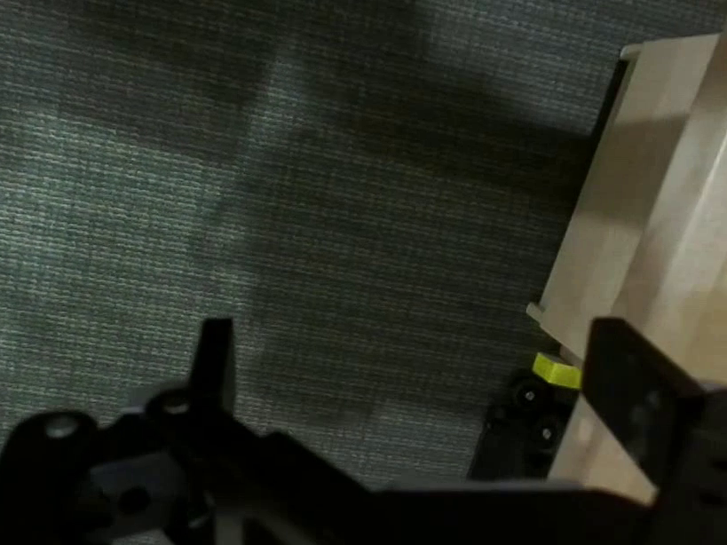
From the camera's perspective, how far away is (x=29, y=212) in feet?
2.72

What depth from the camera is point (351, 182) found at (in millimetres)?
909

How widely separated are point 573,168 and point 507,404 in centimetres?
36.2

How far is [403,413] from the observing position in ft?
3.35

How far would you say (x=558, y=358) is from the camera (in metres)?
1.03

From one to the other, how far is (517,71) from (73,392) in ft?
2.53

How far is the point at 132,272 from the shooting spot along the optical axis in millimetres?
877

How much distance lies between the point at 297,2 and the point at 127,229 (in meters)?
0.37

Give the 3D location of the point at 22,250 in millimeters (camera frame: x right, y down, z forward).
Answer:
(-462, -30, 839)

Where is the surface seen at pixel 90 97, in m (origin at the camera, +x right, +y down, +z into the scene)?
(-0.351, -0.226, 0.808)

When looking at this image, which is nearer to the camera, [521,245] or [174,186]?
[174,186]

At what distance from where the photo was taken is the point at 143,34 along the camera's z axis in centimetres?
80.3

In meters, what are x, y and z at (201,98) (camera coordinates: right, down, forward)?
(-0.212, -0.228, 0.838)

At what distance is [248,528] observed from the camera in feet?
0.30

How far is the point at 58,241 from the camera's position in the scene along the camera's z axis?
84.5 centimetres

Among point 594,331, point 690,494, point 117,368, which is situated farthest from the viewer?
point 117,368

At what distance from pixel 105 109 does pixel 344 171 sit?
0.33 meters

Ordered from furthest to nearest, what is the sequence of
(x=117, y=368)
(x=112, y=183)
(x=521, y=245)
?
1. (x=521, y=245)
2. (x=117, y=368)
3. (x=112, y=183)

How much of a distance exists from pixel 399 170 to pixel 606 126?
291 mm

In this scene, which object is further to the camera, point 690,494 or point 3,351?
point 3,351

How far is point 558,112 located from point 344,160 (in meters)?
0.31

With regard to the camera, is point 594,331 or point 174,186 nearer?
point 594,331

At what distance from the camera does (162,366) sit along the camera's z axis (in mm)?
921
